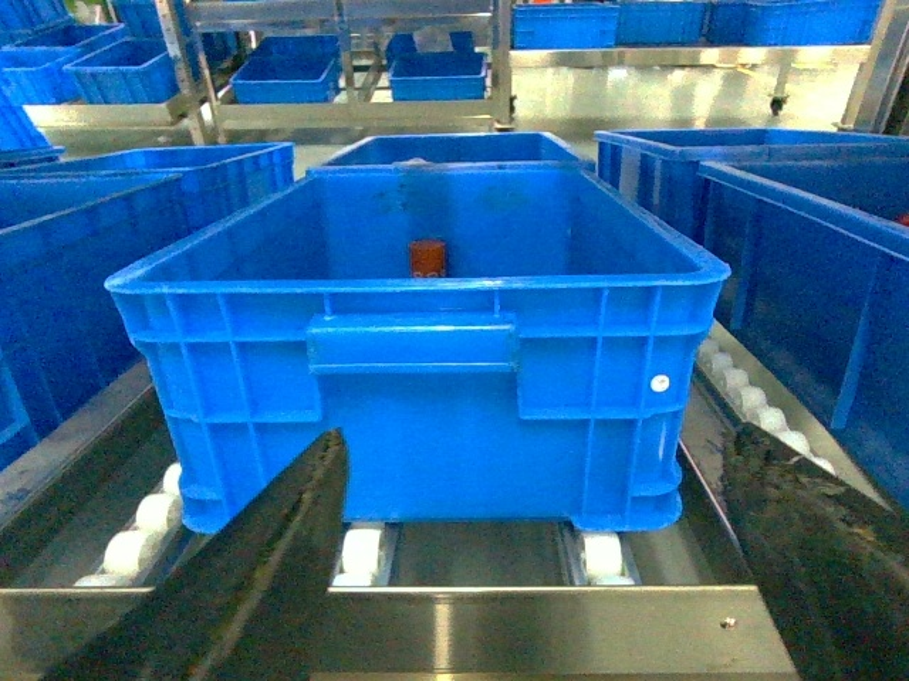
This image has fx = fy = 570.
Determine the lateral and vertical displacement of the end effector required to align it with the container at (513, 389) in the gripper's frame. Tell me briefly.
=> Go 0.014 m to the right and 0.091 m down.
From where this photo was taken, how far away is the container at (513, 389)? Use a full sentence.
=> Looking through the camera, the container at (513, 389) is about 0.291 m away.
